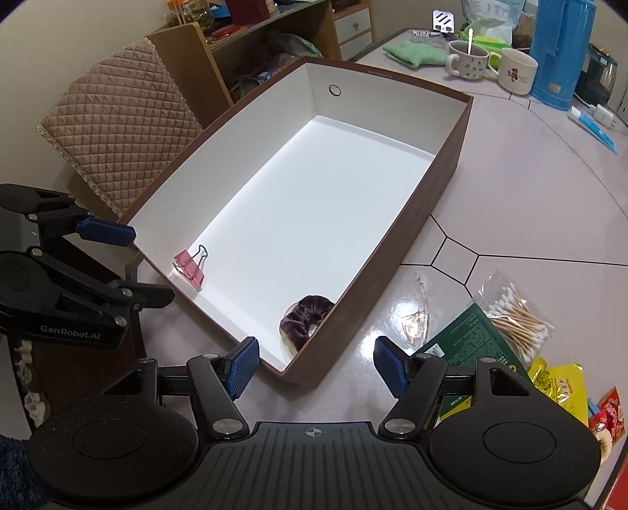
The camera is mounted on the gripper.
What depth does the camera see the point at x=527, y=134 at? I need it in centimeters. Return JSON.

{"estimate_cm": 36.4}

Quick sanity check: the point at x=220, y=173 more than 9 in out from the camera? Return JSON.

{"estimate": true}

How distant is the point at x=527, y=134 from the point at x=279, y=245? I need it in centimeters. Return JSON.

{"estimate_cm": 46.0}

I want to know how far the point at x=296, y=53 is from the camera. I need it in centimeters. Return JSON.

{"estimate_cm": 95.2}

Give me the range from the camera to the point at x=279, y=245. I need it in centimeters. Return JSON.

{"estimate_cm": 34.6}

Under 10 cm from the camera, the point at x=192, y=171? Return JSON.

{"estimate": false}

